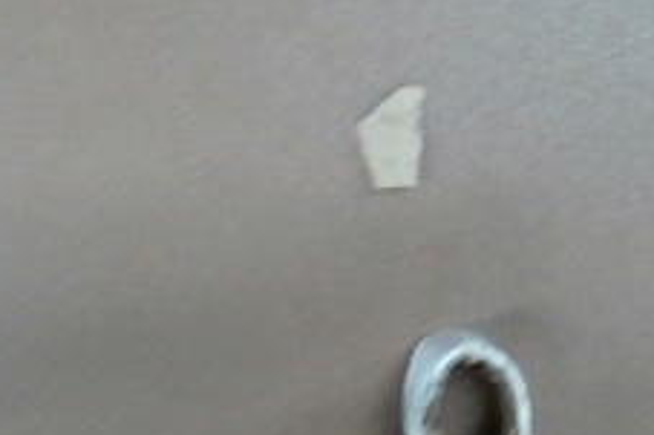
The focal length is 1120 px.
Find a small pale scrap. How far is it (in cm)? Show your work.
Location: (390, 136)
Endpoints: (390, 96), (390, 188)
Size in the image = 188 − 96 = 92 px
Actual size ≈ 1.6 cm
Depth = focal length × actual size / size in the image = 1120 × 1.6 / 92 = 19.5 cm
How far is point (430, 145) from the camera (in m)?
0.196
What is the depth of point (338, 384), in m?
0.205
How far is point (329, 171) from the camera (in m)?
0.198
